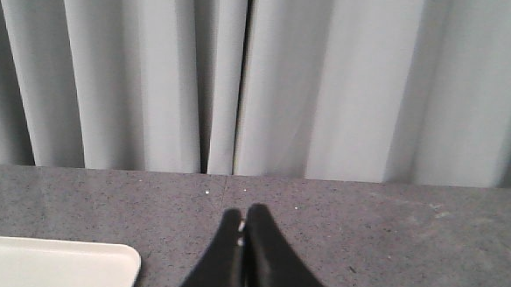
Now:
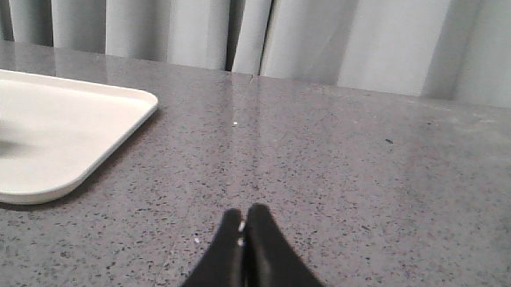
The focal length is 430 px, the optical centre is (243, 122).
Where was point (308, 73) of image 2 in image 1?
[278, 165]
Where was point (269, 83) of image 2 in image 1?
[242, 189]
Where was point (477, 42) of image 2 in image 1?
[429, 127]
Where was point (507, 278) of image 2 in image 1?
out of view
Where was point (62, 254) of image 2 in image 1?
out of view
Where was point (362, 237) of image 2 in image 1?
out of view
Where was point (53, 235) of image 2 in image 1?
out of view
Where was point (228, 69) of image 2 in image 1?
[204, 169]
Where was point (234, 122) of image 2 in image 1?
hidden
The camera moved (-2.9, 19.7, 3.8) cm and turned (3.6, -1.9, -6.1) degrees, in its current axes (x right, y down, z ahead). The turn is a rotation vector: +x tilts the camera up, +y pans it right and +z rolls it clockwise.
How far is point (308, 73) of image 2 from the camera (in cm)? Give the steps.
Match in image 1: (278, 165)
Lens distortion: small
With the camera's turn undone = (278, 165) rotated by (-3.6, 1.9, 6.1) degrees = (286, 197)
Disparity in y = 197 - 73 = 124 px
Pixels from centre = 197 - 122 = 75 px
Depth = (focal length * move down - pixels from centre * move ahead) / disparity = (430 * 19.7 - 75 * 3.8) / 124 = (8471 - 285) / 124 = 8186 / 124 = 66.0 cm
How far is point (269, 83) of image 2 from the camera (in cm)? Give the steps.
Match in image 1: (242, 189)
Lens distortion: small
With the camera's turn undone = (242, 189) rotated by (-3.6, 1.9, 6.1) degrees = (248, 217)
Disparity in y = 217 - 83 = 134 px
Pixels from centre = 217 - 122 = 95 px
Depth = (focal length * move down - pixels from centre * move ahead) / disparity = (430 * 19.7 - 95 * 3.8) / 134 = (8471 - 361) / 134 = 8110 / 134 = 60.5 cm
